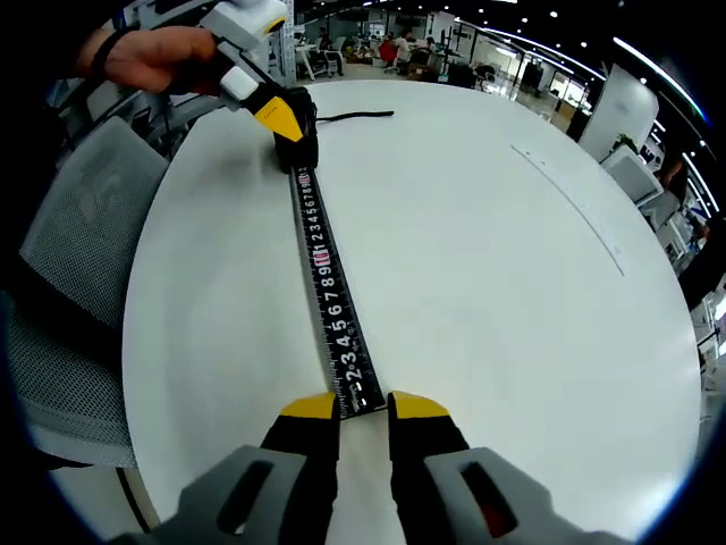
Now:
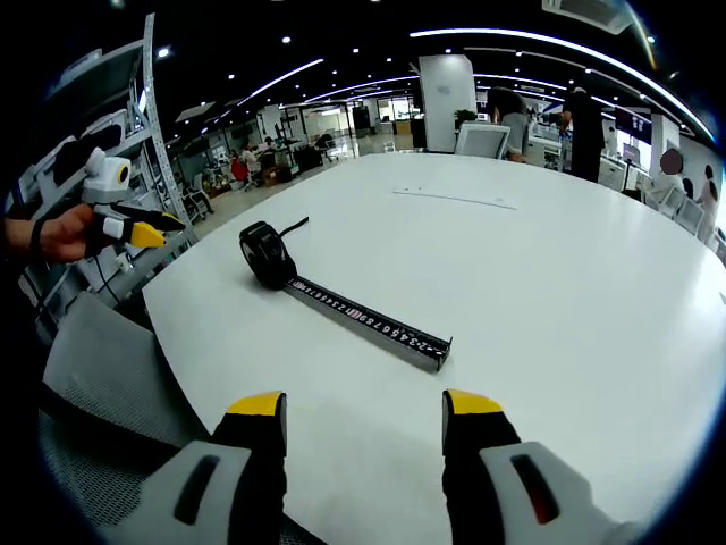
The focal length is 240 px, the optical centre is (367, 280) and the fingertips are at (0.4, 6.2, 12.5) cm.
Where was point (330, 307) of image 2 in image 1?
[302, 228]
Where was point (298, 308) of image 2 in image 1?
[282, 207]
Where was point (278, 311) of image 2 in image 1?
[265, 202]
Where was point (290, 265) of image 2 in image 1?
[312, 147]
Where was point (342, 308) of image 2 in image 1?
[316, 238]
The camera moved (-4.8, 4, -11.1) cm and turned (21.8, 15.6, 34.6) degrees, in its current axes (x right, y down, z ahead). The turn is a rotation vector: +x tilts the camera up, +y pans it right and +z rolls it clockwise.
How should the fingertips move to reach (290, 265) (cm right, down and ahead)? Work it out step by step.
Same point in image 1: (312, 147)
Lens distortion: too large to triangulate
Estimated depth ~ 31.8 cm
Right of the camera ~ -10.5 cm
Down from the camera ~ -2.1 cm
Offset = (right, down, depth) - fingertips = (-10.5, -2.1, 31.8) - (0.4, 6.2, 12.5) = (-10.9, -8.3, 19.3) cm
Between the fingers? no
